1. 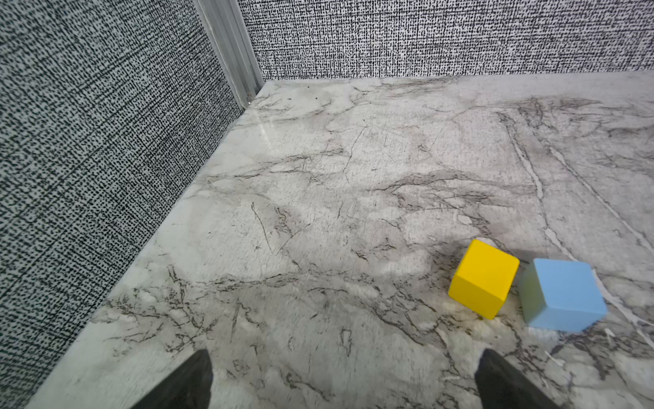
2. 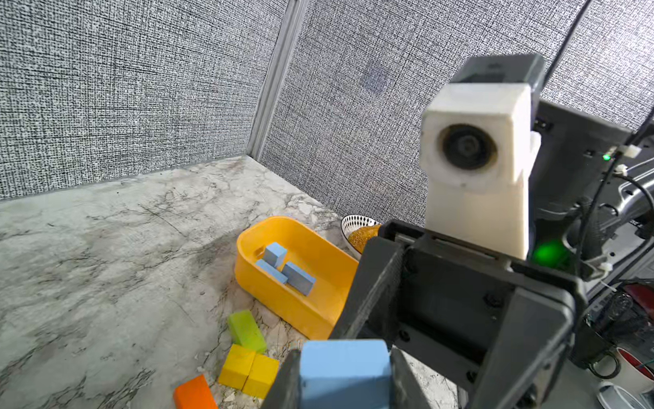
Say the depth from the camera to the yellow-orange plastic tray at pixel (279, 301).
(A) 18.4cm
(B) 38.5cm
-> B
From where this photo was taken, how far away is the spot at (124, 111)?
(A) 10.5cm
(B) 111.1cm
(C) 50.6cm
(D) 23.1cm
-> C
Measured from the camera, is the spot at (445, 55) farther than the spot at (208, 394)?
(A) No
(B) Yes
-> B
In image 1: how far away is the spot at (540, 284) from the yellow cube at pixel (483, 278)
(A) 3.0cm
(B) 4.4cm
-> A
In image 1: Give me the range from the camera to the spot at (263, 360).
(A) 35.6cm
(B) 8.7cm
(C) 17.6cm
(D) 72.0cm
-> C
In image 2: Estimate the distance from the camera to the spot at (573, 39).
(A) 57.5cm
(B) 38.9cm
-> A
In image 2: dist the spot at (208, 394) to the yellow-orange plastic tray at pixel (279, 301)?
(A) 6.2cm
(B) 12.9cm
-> B
